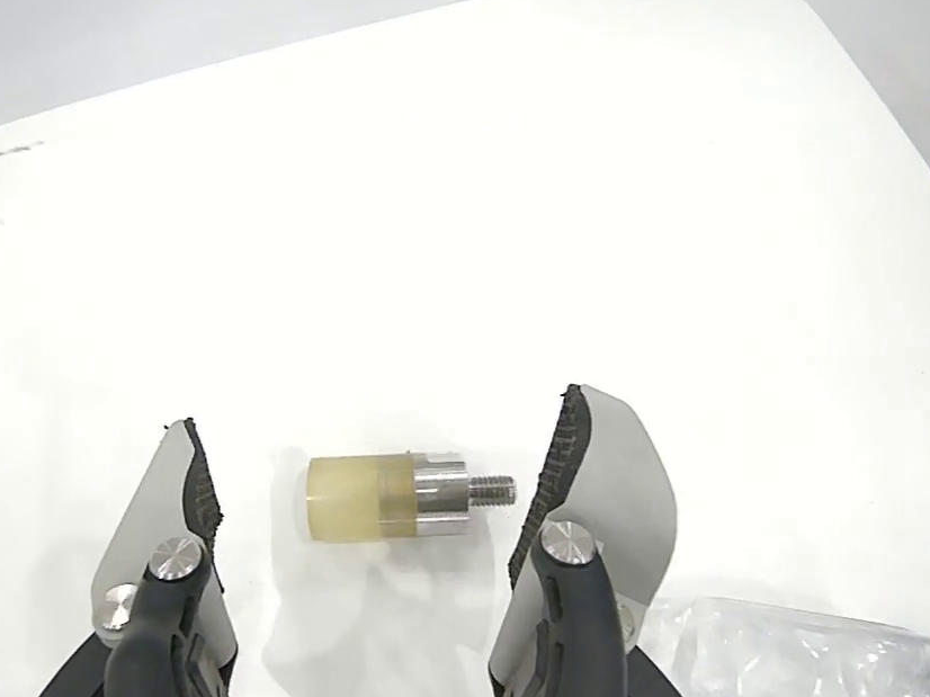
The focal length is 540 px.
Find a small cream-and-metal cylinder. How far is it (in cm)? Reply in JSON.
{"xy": [373, 502], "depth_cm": 15.3}
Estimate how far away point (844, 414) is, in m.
0.17
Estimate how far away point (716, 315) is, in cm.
18.3
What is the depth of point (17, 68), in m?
1.14
